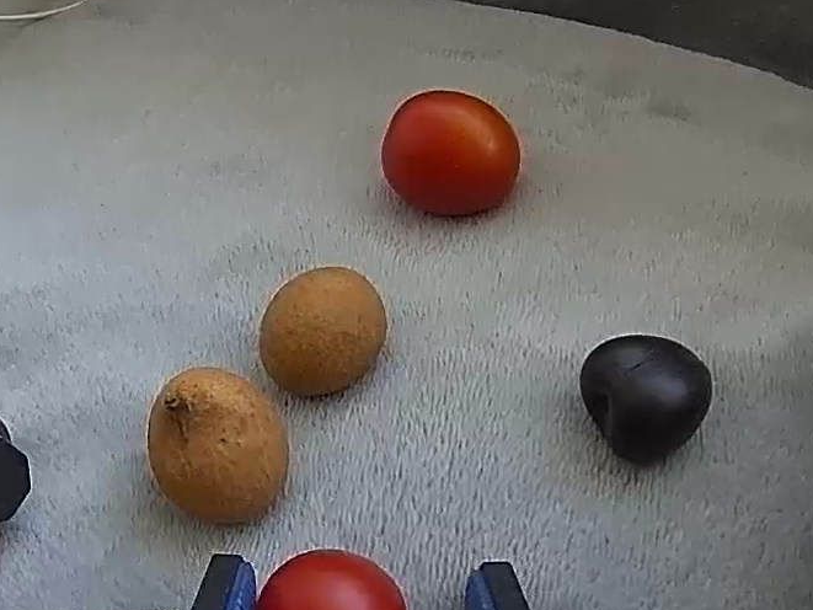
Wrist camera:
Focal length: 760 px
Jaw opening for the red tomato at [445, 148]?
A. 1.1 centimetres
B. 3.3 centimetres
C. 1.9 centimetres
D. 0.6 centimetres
B. 3.3 centimetres
